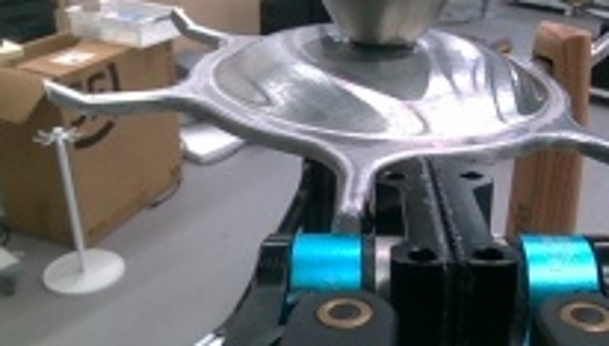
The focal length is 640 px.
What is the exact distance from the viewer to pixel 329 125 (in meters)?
0.100

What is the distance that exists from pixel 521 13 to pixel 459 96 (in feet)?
16.905

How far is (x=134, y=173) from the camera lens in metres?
2.078

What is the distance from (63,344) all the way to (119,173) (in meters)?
0.596

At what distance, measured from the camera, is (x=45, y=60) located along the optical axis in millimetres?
1799

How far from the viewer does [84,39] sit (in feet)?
6.654

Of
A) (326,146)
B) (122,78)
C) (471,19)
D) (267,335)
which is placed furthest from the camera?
(471,19)

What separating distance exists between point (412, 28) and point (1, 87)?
68.44 inches

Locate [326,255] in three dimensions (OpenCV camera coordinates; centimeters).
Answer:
(0.3, 1.1, 8.8)

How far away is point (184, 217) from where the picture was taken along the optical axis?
2.130 meters

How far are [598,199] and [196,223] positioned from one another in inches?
55.31

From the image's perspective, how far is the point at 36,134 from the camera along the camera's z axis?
177.1 centimetres

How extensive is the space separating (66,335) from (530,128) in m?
1.663

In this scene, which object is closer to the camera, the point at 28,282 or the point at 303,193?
the point at 303,193

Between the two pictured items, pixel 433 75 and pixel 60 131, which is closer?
pixel 433 75

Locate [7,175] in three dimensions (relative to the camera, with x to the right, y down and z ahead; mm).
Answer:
(-848, 9, 1935)

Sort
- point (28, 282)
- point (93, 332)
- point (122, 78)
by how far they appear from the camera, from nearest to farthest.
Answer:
1. point (93, 332)
2. point (28, 282)
3. point (122, 78)

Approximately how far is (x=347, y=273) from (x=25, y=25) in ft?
9.341

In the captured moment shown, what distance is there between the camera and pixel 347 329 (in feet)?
0.230

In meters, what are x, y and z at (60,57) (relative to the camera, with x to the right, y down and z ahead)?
(-0.667, -0.318, 1.848)

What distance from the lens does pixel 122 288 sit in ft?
5.826

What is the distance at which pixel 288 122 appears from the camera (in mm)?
103

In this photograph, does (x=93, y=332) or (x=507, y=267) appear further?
(x=93, y=332)
